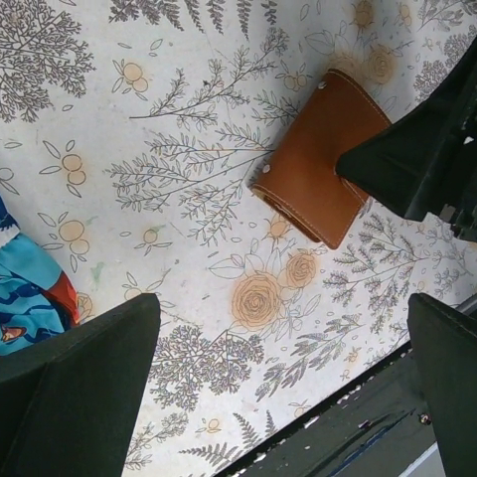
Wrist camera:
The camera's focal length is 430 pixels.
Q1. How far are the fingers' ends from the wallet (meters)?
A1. 0.185 meters

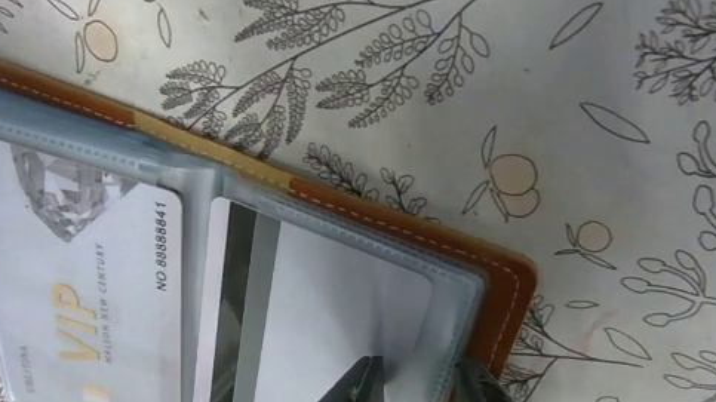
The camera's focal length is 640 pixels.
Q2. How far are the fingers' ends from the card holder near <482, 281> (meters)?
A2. 0.027 meters

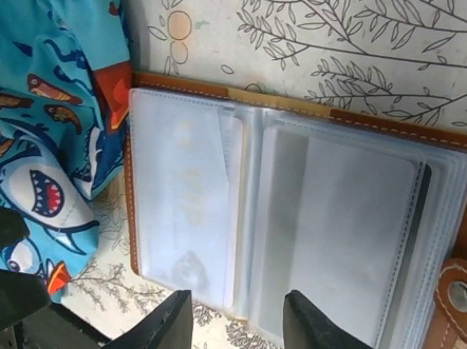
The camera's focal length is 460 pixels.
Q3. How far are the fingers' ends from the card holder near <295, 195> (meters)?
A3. 0.044 meters

